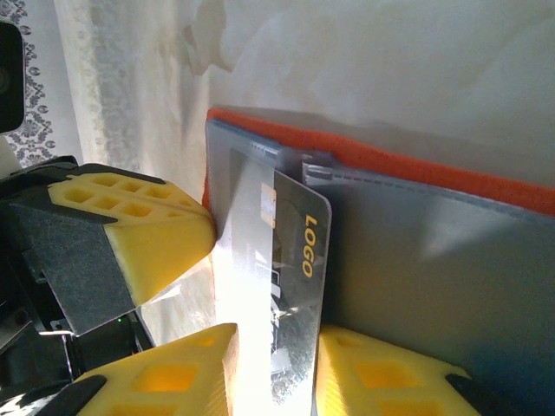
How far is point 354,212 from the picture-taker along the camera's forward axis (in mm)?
79

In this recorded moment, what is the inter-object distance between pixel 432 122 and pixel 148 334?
0.391 m

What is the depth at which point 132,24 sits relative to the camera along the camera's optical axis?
0.206m

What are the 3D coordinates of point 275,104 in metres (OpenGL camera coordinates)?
(-0.001, 0.033, -0.104)

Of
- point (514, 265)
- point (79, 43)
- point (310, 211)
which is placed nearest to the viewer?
point (514, 265)

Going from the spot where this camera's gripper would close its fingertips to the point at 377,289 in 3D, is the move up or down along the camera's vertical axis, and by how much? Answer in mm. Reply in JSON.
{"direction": "up", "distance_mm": 17}

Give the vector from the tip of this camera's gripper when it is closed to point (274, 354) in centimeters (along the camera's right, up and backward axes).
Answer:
(-0.2, -1.2, -2.0)

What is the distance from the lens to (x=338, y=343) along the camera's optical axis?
7.9 centimetres

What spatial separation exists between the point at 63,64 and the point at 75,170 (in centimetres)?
54.6

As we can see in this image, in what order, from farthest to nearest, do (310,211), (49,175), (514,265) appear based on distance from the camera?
1. (49,175)
2. (310,211)
3. (514,265)

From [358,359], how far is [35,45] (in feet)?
2.258

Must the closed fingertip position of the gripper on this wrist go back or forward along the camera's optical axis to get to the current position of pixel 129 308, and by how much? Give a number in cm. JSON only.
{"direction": "forward", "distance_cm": 3.5}

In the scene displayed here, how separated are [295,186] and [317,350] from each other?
0.045 m

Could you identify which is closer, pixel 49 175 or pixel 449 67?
pixel 449 67

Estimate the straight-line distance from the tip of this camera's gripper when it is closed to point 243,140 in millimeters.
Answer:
62

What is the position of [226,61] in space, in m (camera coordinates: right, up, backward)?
(-0.018, 0.054, -0.122)

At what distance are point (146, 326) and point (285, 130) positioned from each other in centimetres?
35.7

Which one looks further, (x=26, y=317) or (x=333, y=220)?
(x=26, y=317)

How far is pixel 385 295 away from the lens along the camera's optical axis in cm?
8.0

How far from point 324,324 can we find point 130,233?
0.074m

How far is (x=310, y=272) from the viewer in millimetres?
86

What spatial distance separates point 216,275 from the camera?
16.7cm

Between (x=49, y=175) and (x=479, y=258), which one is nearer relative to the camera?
(x=479, y=258)

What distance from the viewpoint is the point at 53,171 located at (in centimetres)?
14.6

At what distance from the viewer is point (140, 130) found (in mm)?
239

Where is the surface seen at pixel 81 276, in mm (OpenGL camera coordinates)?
(-73, -24, -125)

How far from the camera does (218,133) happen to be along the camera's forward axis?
0.126 m
